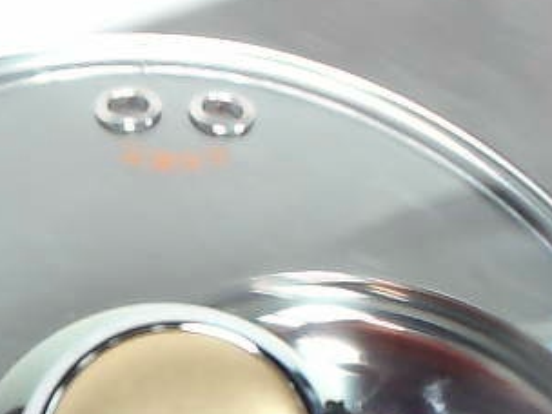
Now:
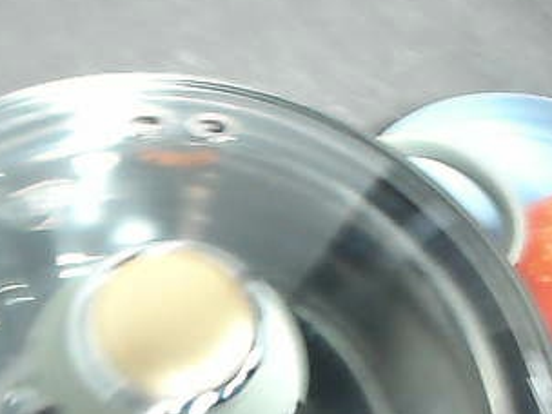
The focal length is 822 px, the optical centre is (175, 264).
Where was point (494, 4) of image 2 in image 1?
out of view
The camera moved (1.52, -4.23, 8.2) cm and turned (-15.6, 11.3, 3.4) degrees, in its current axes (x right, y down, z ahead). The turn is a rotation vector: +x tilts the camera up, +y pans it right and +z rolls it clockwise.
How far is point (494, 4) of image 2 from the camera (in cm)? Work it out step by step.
Same point in image 1: out of view, so can't triangulate
Estimated depth ~ 52.3 cm
